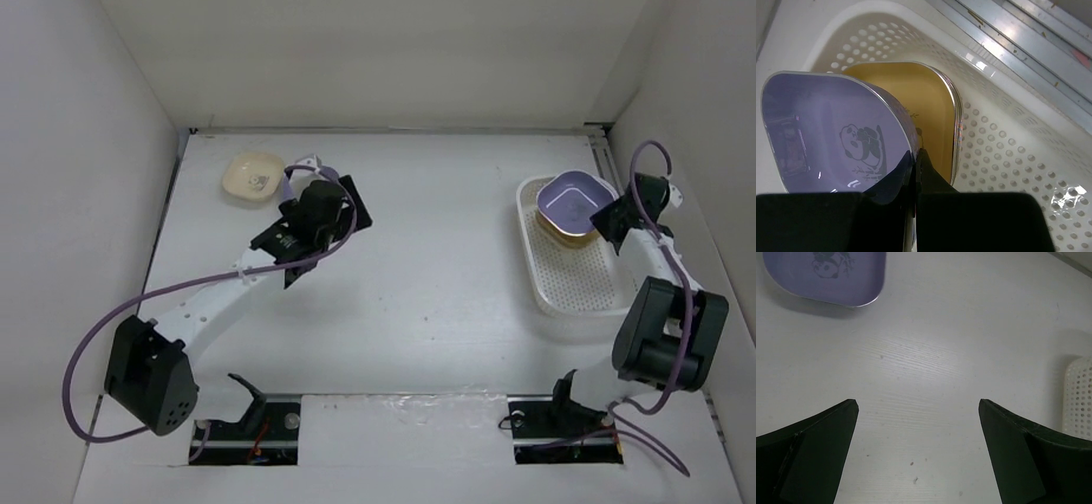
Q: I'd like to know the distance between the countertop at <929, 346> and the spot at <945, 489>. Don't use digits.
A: Twenty-four centimetres.
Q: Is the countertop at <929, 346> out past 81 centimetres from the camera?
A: No.
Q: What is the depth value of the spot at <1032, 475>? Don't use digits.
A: Eight centimetres.
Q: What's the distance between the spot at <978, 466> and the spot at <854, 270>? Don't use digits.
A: Thirty-eight centimetres.
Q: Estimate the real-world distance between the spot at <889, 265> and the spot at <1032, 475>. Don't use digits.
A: Thirty-four centimetres.
